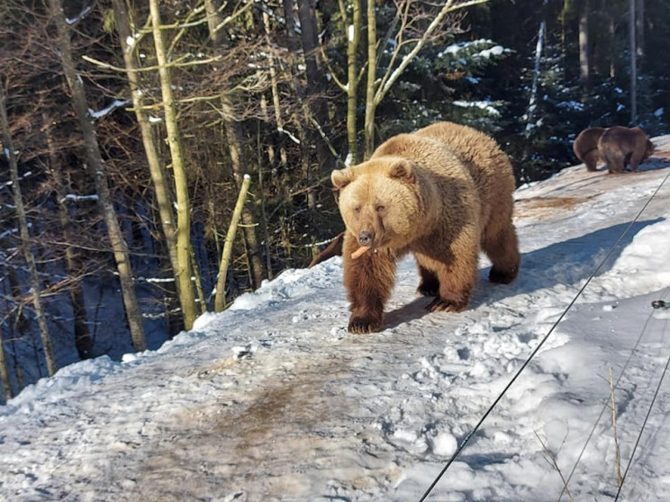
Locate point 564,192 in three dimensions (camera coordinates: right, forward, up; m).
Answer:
(4.85, 11.45, 1.25)

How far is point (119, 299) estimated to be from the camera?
22578 millimetres

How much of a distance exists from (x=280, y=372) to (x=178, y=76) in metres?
9.19

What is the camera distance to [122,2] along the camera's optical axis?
9.52 m

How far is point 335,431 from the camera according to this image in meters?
2.66

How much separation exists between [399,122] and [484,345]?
13613mm

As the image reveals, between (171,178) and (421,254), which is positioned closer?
(421,254)

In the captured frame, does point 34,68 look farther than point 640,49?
No

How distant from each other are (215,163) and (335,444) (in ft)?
46.9

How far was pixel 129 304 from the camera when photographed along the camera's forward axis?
11.0 m

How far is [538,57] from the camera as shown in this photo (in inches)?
912

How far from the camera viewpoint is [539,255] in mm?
6035

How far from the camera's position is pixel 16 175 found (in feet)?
36.8

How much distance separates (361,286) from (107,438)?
6.65 ft

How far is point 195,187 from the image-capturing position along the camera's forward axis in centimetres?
1520

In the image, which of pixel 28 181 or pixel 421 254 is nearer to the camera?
pixel 421 254

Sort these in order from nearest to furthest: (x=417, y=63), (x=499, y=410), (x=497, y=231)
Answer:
(x=499, y=410)
(x=497, y=231)
(x=417, y=63)

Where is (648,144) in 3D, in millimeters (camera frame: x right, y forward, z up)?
(7136, 12289, 2426)

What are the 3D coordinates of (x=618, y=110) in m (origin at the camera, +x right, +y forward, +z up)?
(13.85, 26.44, 6.89)

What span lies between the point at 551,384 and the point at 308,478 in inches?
49.5

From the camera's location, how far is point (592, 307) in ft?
12.9

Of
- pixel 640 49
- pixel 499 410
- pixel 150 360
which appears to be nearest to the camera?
pixel 499 410

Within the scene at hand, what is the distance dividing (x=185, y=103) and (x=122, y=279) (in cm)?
377
